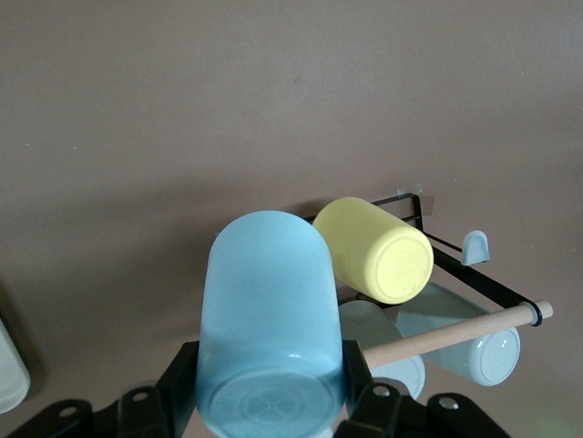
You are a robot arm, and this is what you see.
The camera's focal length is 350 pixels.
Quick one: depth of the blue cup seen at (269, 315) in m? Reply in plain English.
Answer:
As far as I can tell, the blue cup seen at (269, 315) is 0.133 m from the camera.
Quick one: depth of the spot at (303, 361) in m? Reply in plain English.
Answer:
As far as I can tell, the spot at (303, 361) is 0.122 m from the camera.
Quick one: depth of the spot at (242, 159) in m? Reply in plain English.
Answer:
As far as I can tell, the spot at (242, 159) is 0.370 m from the camera.
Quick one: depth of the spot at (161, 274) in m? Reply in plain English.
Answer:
As far as I can tell, the spot at (161, 274) is 0.381 m from the camera.
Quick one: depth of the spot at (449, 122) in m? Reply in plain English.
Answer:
As far as I can tell, the spot at (449, 122) is 0.403 m from the camera.
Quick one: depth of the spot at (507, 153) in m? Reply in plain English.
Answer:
As far as I can tell, the spot at (507, 153) is 0.426 m from the camera.
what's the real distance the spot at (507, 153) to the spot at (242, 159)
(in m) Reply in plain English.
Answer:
A straight line from the spot at (507, 153) to the spot at (242, 159) would be 0.319 m long.
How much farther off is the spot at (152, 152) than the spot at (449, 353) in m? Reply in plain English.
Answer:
From the camera, the spot at (152, 152) is more distant than the spot at (449, 353) by 0.057 m.
